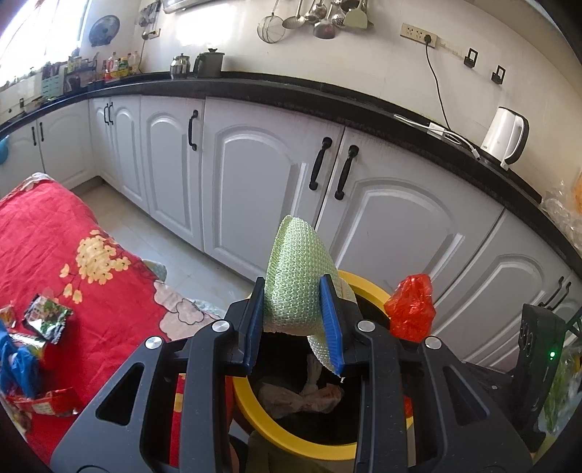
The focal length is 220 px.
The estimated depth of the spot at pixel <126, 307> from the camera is 162 mm.
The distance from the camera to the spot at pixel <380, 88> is 741 mm.
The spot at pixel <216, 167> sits 606 mm from the camera.
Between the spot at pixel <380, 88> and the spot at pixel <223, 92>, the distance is 660 mm.
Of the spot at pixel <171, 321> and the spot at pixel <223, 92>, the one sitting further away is the spot at pixel <223, 92>.
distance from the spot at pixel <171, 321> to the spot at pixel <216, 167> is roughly 522 mm
